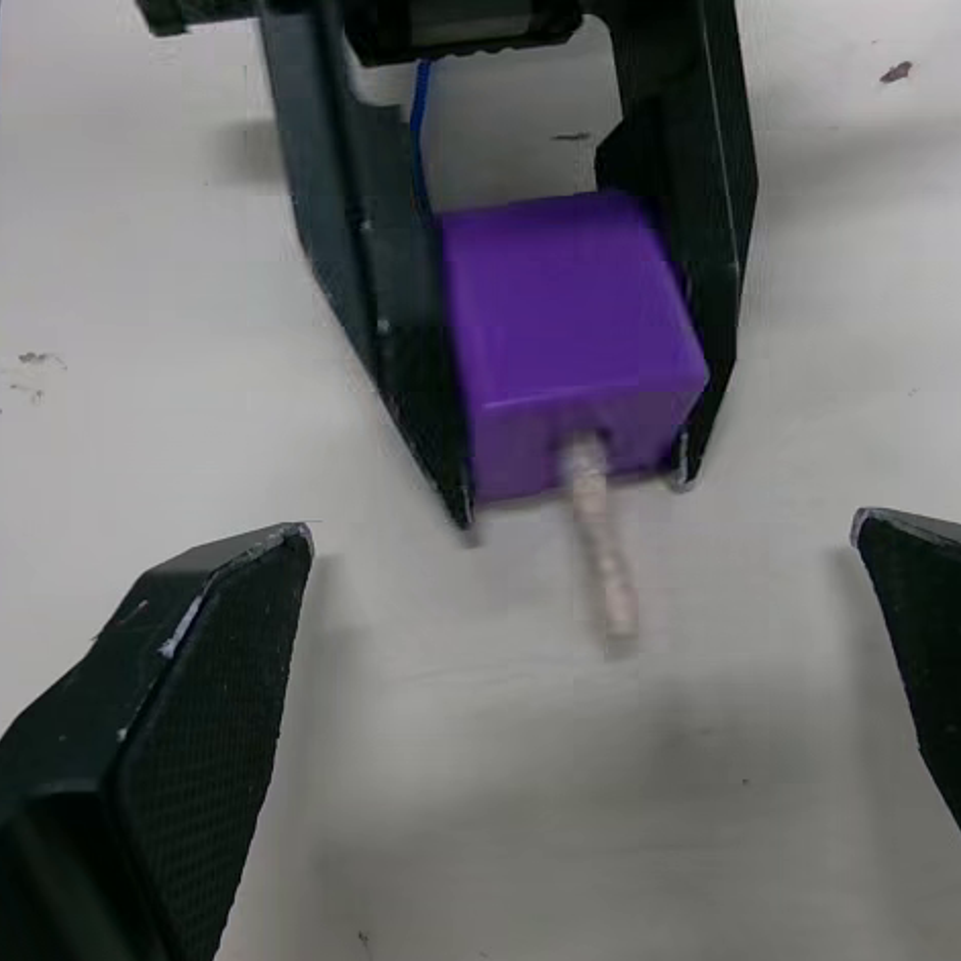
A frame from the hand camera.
### the purple block, width
Reply in plain English.
2.9 centimetres or so.

